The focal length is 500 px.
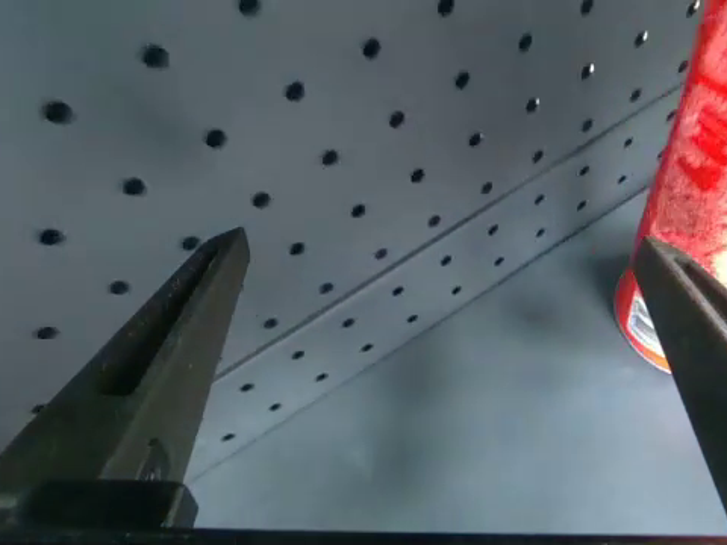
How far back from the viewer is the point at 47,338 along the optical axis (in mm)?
153

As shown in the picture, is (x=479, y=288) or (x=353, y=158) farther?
(x=479, y=288)

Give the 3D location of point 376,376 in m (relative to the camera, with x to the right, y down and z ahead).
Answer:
(0.006, 0.048, 0.229)

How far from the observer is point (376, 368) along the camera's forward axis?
23.1 centimetres

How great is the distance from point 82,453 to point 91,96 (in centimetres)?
8.3

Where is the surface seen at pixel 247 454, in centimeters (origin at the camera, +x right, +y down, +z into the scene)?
(-5.2, 8.2, 22.5)

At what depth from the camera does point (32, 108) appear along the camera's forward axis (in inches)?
4.50

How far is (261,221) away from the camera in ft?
0.522

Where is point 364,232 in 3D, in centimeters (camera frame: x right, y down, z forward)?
(0.1, -1.4, 18.1)

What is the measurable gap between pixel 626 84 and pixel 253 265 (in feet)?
0.525

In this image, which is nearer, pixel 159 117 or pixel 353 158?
pixel 159 117

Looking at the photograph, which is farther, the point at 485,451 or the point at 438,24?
the point at 485,451

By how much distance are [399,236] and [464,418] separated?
0.082 metres

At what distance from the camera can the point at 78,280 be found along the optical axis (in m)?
0.146

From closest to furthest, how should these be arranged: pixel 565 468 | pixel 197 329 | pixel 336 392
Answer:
pixel 197 329 < pixel 565 468 < pixel 336 392

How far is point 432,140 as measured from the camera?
168mm

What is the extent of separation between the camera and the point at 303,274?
18.2cm

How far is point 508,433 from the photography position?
19.6cm

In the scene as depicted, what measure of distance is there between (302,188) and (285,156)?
13mm

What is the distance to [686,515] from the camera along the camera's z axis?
163 millimetres

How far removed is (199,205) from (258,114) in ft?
0.104

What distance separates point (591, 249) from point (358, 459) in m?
0.147

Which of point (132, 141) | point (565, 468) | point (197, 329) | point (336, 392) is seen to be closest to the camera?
point (197, 329)
